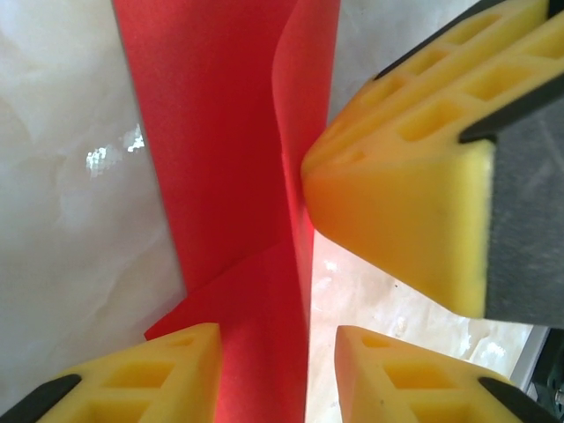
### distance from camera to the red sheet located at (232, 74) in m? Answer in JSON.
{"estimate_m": 0.098}

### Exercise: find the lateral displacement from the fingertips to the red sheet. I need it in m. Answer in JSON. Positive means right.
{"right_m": -0.014}

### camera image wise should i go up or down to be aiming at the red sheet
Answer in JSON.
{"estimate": "up"}

